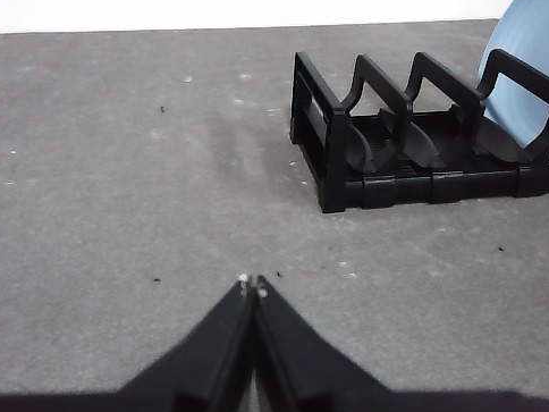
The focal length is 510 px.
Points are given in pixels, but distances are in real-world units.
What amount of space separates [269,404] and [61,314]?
0.213 m

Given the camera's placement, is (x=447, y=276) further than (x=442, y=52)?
No

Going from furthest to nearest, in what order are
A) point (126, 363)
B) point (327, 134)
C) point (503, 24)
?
point (503, 24), point (327, 134), point (126, 363)

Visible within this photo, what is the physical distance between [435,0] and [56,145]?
24.56 inches

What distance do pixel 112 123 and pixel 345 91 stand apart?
0.813 feet

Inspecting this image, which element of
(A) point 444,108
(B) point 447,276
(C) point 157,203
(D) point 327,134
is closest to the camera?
(B) point 447,276

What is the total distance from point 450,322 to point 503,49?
298mm

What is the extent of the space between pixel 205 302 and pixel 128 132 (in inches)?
8.99

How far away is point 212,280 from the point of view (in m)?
0.305

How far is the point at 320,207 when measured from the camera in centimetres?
37.4

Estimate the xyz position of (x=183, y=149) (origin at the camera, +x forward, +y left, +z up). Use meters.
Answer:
(0.438, 0.078, 0.049)

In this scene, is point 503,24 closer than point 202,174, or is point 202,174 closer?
point 202,174

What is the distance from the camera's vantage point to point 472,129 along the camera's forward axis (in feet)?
1.199

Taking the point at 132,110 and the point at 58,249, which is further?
the point at 132,110

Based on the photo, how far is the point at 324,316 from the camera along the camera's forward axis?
0.286m

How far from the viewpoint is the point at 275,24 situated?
2.526 ft

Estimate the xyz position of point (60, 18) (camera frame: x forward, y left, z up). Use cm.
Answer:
(70.8, 30.0, 26.3)

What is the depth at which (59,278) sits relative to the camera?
30.0 cm

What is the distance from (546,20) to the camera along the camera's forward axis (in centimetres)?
45.9

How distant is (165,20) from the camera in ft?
2.416

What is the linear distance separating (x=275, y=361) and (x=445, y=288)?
0.793 ft

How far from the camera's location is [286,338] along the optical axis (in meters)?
0.096

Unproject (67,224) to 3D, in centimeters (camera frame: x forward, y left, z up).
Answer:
(34.4, 14.0, -1.2)
